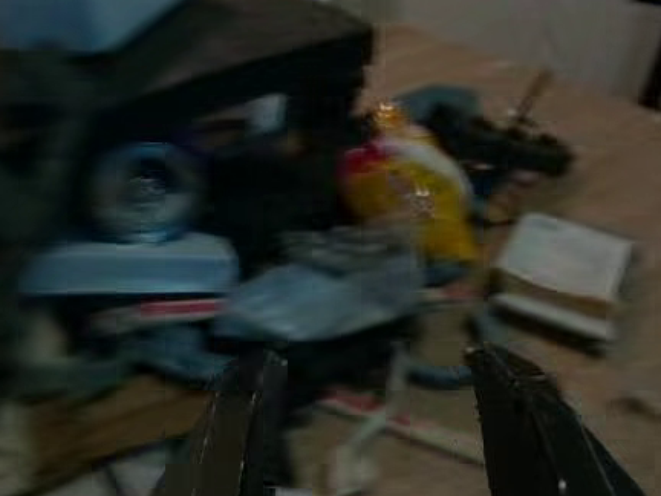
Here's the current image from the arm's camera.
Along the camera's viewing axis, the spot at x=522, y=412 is 9 centimeters out.
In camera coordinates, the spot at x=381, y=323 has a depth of 33 centimeters.
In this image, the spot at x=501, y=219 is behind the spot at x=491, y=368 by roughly 35 centimeters.
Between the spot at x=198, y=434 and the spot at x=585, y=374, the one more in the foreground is the spot at x=198, y=434.
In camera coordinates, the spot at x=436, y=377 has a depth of 33 centimeters.
